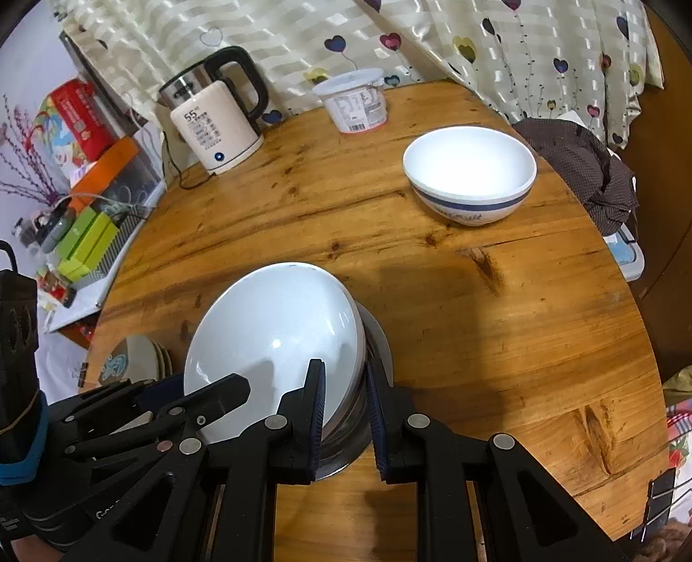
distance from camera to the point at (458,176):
9.1 inches
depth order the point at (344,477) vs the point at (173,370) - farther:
the point at (173,370)
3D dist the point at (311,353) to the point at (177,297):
9.7 inches
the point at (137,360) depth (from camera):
9.5 inches
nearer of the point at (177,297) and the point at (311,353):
the point at (311,353)
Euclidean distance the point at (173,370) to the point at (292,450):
10.0 inches
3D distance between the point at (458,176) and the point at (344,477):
10.2 inches
